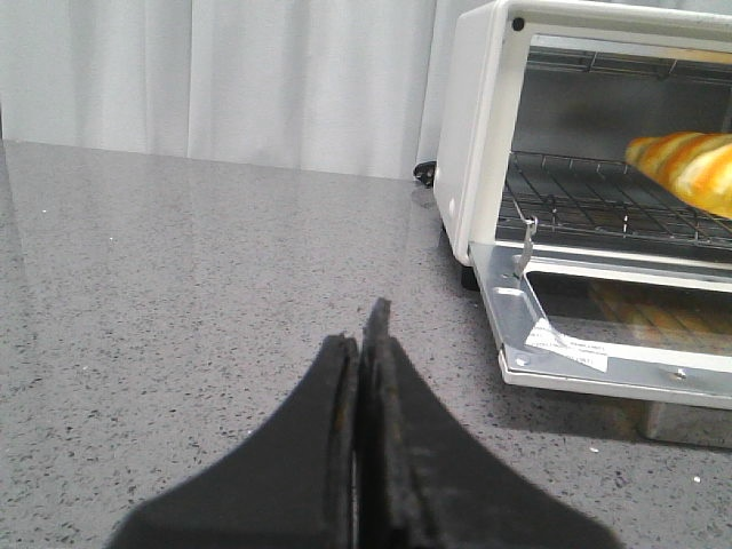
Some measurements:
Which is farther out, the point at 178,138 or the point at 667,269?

the point at 178,138

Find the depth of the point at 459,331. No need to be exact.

364 mm

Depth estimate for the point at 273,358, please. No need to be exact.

312 mm

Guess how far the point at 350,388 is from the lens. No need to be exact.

103 mm

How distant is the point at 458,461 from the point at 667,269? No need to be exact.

376 mm

